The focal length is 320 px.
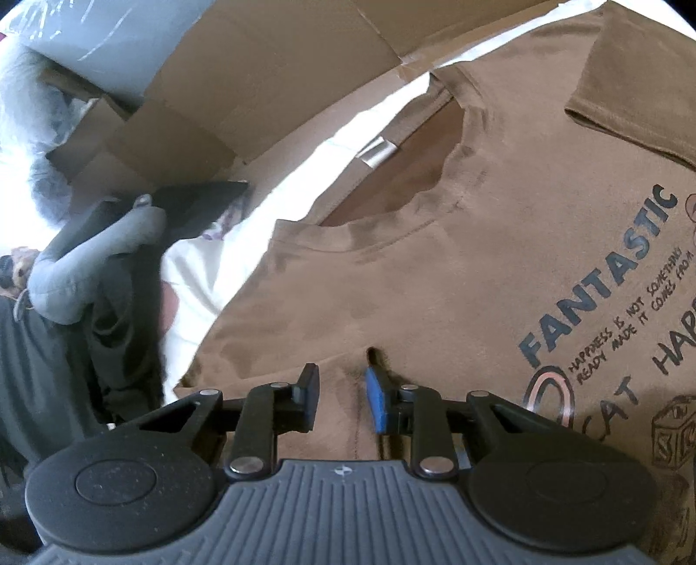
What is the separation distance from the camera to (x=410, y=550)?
0.035 metres

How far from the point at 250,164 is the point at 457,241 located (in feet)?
1.425

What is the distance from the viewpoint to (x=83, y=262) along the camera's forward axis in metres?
0.315

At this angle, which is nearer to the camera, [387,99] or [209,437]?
[209,437]

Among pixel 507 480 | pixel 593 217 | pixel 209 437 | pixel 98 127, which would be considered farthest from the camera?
pixel 98 127

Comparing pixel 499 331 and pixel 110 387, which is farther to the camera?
pixel 110 387

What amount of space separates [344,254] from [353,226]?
0.021 meters

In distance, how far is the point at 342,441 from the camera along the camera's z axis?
156 mm

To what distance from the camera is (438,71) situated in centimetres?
21.0

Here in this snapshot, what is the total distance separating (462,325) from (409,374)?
0.037 meters

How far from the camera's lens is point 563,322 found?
4.77 inches

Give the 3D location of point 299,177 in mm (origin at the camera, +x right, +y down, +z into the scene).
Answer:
(-45, -117, 305)

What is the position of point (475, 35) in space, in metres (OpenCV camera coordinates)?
(0.150, -0.299, 0.258)

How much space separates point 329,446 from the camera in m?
0.158

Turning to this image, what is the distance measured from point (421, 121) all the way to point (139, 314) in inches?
12.86

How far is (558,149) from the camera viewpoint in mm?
142

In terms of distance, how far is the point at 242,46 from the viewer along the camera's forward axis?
31.2 centimetres

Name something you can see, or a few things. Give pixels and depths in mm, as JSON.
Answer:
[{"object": "sheet", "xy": [205, 278], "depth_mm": 331}, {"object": "shirt", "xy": [435, 283], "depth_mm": 171}]
